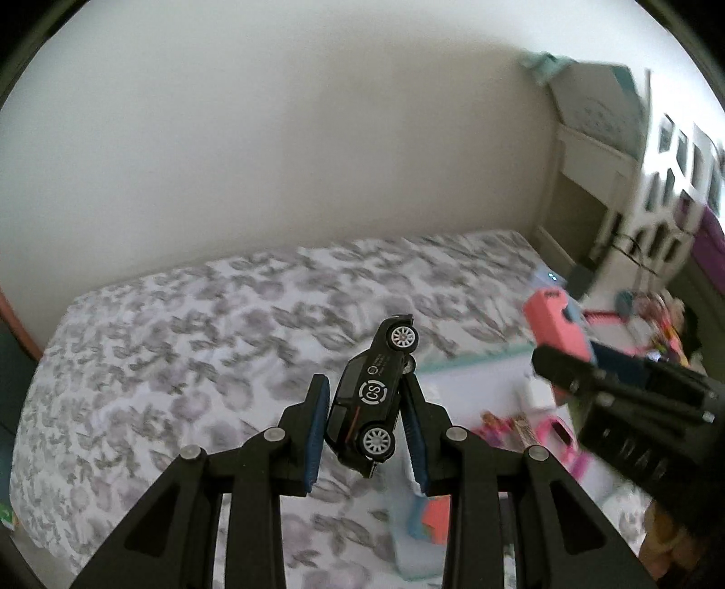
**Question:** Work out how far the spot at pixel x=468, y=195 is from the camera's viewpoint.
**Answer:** roughly 539 mm

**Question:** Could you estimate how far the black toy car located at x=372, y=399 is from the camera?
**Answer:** roughly 101 mm

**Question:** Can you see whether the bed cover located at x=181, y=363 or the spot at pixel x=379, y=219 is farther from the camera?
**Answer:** the spot at pixel x=379, y=219

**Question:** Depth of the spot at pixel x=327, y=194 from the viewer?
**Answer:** roughly 515 mm

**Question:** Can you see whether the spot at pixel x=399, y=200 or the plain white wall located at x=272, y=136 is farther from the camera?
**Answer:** the spot at pixel x=399, y=200

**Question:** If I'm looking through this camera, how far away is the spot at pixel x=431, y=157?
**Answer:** roughly 479 mm

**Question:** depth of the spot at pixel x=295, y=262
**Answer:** roughly 517 mm

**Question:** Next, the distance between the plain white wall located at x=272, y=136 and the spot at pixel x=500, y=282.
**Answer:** roughly 492 mm

